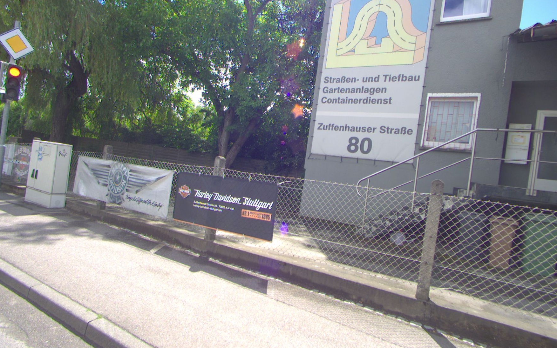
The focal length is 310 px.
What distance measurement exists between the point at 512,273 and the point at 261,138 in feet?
44.3

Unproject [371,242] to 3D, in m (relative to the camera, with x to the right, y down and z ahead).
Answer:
(2.05, 1.44, 6.87)

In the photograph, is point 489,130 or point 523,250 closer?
point 523,250

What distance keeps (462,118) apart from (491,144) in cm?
99

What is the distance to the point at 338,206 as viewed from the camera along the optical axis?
9.30 metres

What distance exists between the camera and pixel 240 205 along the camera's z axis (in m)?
4.62

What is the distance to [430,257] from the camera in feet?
20.2

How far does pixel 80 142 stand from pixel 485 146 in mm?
21666

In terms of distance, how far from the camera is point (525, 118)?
7698 mm

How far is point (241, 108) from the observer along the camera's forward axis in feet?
46.2

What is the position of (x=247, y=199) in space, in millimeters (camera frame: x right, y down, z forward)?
(-447, 353, 4563)

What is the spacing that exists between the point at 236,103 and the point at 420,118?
9.19 m

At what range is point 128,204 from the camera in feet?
19.3

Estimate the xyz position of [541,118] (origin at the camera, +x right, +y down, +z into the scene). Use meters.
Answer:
(6.31, -1.27, 7.55)

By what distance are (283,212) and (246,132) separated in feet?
41.0

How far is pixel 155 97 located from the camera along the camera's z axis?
71.7ft

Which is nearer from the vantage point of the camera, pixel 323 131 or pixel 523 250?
pixel 523 250

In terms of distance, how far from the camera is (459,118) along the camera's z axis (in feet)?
26.5

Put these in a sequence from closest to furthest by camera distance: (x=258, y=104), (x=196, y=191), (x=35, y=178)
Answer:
(x=196, y=191) → (x=35, y=178) → (x=258, y=104)

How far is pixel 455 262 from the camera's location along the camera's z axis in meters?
5.88

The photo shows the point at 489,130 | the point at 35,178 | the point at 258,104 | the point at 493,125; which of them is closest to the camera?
the point at 489,130

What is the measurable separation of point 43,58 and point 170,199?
968 centimetres

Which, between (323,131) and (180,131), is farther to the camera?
(180,131)
